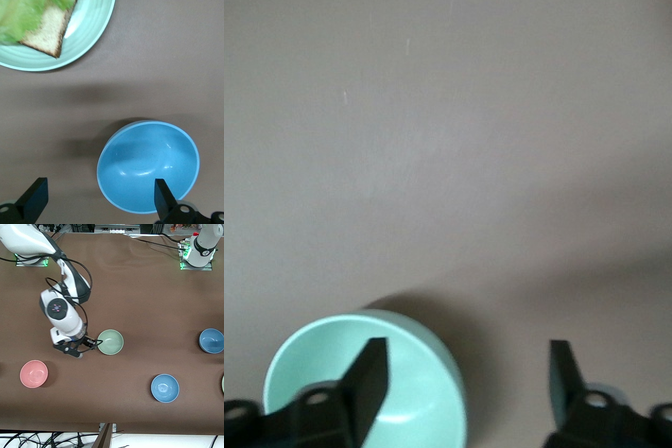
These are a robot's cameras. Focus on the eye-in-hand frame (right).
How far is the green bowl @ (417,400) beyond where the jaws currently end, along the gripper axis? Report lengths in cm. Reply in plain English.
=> Counting only the direction the gripper points, the green bowl @ (417,400) is ahead of the jaw tips by 13 cm.
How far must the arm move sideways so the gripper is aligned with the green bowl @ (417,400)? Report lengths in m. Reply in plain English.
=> I need to move sideways to line up with the green bowl @ (417,400), and the move is 0.05 m left.
